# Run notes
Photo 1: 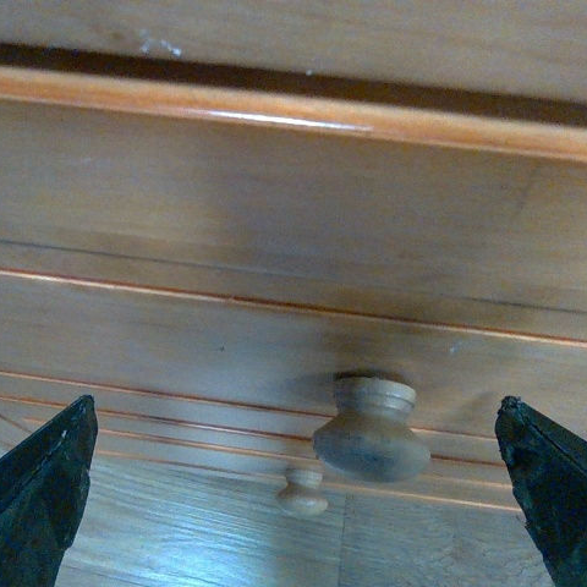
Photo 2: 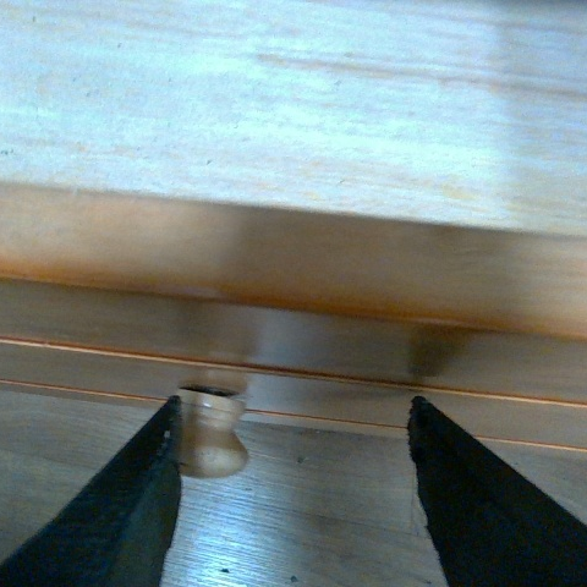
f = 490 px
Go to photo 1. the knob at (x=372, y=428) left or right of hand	right
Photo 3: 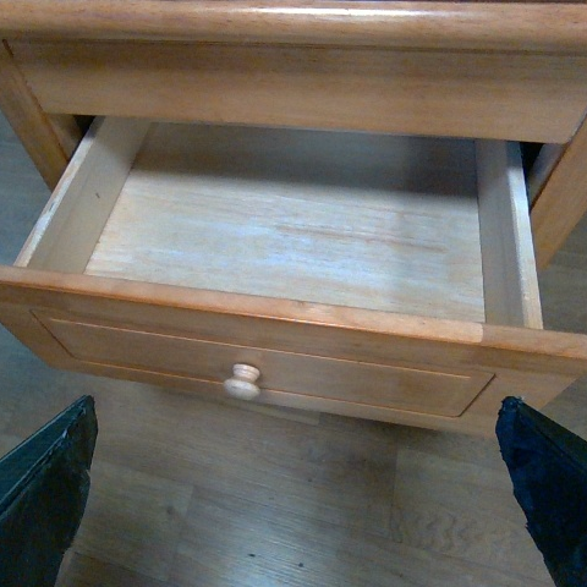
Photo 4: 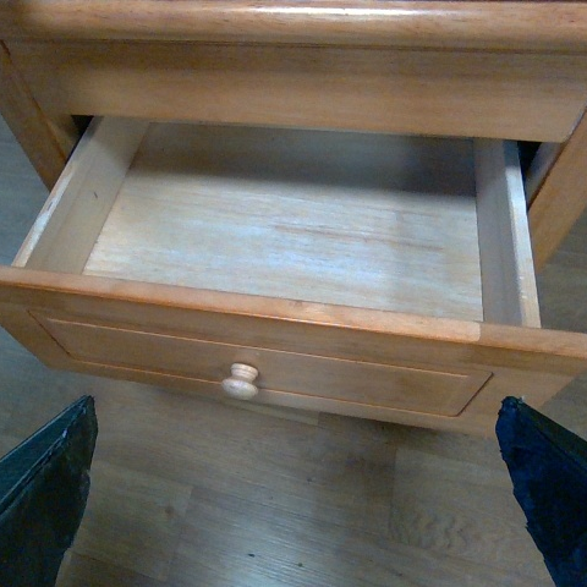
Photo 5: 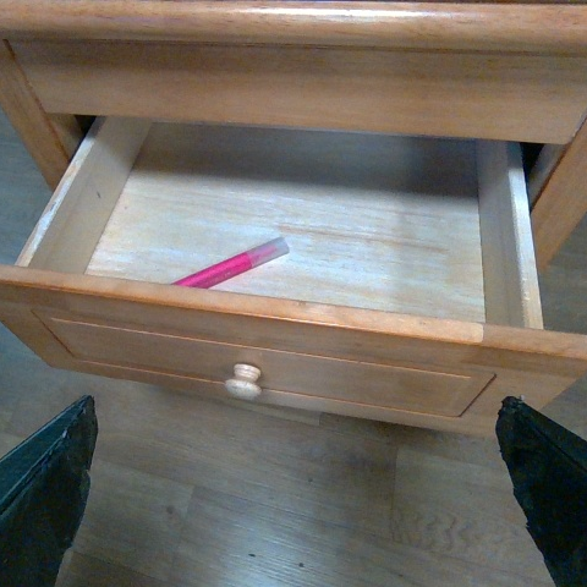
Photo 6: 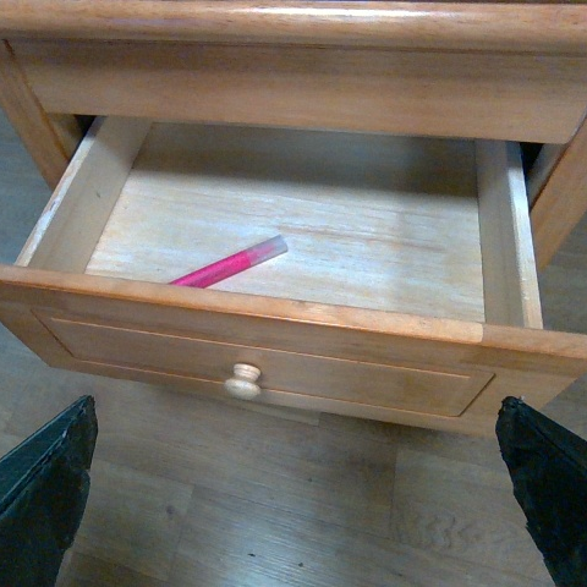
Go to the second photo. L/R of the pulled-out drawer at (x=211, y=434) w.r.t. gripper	left
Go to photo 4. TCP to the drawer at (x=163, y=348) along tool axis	7.6 inches
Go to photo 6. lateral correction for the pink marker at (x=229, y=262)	left
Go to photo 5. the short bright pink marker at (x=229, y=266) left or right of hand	left
